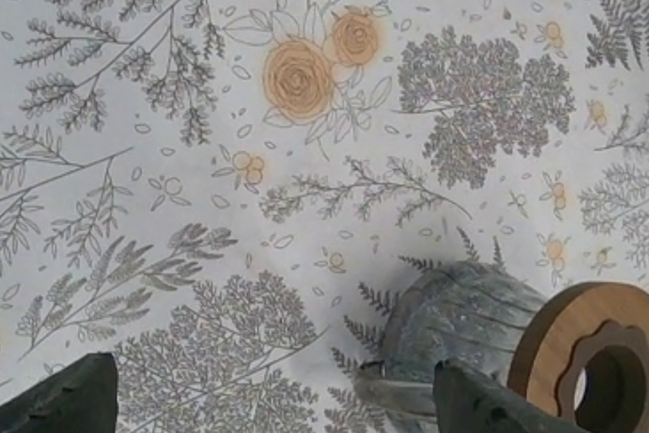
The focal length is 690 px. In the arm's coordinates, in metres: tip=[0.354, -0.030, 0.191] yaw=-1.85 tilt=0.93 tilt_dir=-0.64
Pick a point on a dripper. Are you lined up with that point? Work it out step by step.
Dripper: at (492, 338)
Spot straight below the gripper: (105, 314)
Error right in the image ~ 0.159 m
Error up in the image ~ -0.009 m
Image right, in the arm's axes = (cos(yaw), sin(yaw)) = (cos(-1.85), sin(-1.85)) = (-0.276, -0.961)
Image up, in the arm's axes = (-sin(yaw), cos(yaw)) = (0.961, -0.276)
Move = error right * image right + error up * image up = 0.159 * (-0.276, -0.961) + (-0.009) * (0.961, -0.276) = (-0.053, -0.150) m
Target = tip + move = (0.354, -0.030) + (-0.053, -0.150) = (0.301, -0.180) m
Distance to move = sqrt((-0.053)**2 + (-0.150)**2) = 0.159 m
Lined up (within 0.02 m)? 0.159 >= 0.02, so no
